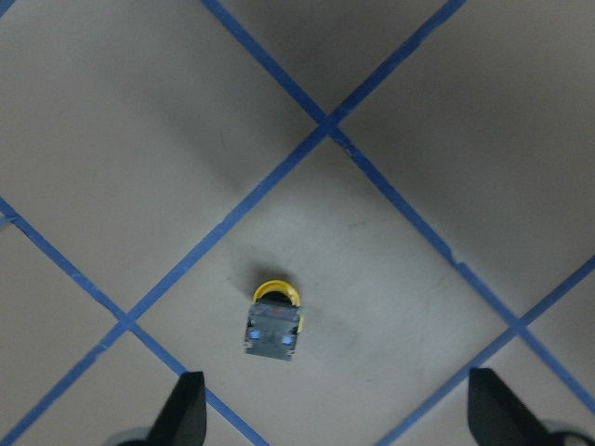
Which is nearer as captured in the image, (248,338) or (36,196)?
(248,338)

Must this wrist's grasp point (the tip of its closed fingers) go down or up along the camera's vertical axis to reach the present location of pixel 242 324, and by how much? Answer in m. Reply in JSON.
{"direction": "down", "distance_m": 0.030}

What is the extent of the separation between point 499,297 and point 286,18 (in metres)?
0.293

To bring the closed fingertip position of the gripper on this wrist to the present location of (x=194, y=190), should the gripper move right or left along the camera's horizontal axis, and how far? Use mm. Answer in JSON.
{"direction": "left", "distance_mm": 100}

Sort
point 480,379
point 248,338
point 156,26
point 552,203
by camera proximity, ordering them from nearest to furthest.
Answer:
1. point 480,379
2. point 248,338
3. point 156,26
4. point 552,203

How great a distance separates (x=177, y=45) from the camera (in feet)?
1.113

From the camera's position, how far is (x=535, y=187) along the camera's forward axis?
360 millimetres

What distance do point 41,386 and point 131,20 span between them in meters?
0.323

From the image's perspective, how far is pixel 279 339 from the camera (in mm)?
299

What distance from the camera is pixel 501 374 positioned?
1.266 feet

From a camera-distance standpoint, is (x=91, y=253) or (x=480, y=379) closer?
(x=480, y=379)

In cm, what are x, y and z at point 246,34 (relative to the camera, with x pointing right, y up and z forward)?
(-4.2, 14.9, 33.9)

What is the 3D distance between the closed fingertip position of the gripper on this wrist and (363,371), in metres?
0.240

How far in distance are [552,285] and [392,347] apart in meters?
0.149

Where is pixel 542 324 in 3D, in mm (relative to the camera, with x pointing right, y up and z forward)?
(214, -88, 379)

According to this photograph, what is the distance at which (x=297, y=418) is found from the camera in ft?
1.282

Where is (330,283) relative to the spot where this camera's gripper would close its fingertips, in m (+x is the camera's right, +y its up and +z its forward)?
(0.014, 0.007, 0.211)

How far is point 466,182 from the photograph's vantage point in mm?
359

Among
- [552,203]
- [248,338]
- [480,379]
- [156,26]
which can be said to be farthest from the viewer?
[552,203]

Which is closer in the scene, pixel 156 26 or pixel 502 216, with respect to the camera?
pixel 156 26

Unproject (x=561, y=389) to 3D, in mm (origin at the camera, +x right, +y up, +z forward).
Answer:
(237, -149, 388)

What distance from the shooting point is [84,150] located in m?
0.351

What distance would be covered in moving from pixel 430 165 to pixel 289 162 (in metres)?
0.117

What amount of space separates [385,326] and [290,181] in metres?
0.151

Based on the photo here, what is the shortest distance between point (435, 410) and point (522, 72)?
29.9cm

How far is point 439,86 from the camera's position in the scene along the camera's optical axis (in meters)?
0.347

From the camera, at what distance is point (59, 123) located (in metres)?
0.348
